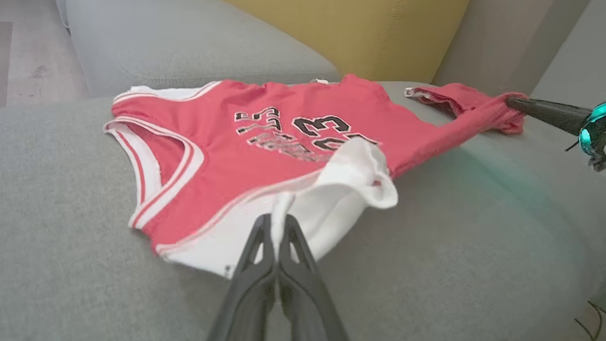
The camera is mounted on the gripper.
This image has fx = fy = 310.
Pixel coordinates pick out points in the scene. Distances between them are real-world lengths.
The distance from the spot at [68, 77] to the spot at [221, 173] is 53.3 inches.
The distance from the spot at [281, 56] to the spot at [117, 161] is 22.4 inches.
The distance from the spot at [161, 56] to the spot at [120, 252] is 20.6 inches.
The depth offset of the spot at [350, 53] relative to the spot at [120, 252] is 26.5 inches.
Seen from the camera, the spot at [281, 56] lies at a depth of 30.0 inches.
